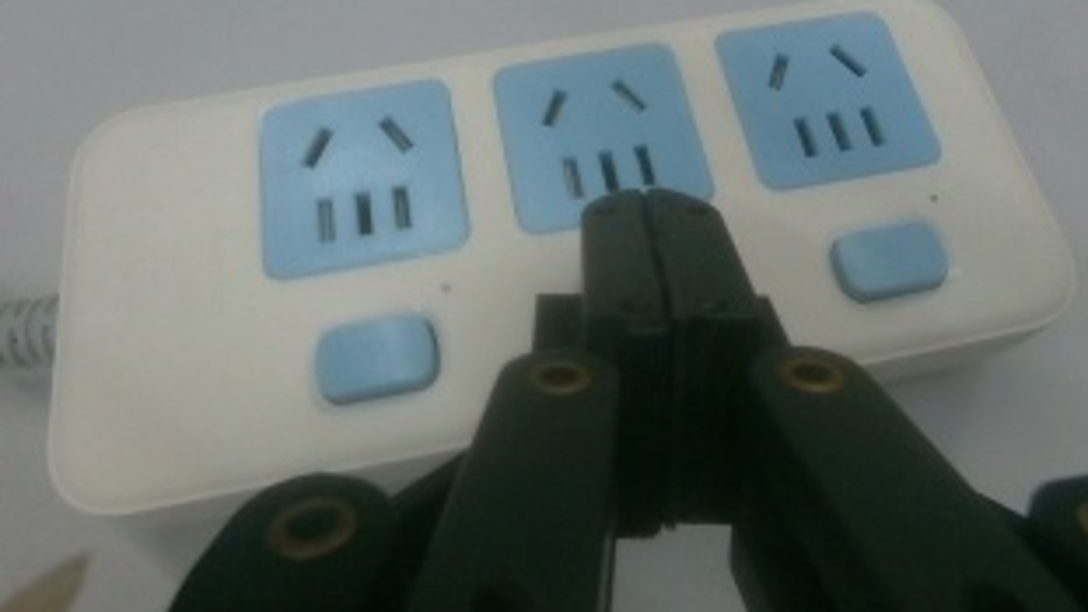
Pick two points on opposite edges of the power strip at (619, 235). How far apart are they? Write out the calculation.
Real size ≈ 16.3 cm
Edge pixels: (61, 329), (1027, 168)
Size in the image = √((1027 - 61)² + (329 - 168)²) = 979 px
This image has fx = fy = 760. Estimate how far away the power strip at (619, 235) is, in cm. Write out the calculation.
Depth = focal length × real size / size in the image = 760 × 16.3 / 979 = 12.7 cm
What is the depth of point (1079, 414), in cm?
14.5
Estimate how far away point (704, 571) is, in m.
0.132
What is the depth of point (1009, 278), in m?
0.124
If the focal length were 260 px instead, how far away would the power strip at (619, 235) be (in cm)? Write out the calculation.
Depth = focal length × real size / size in the image = 260 × 16.3 / 979 = 4.3 cm
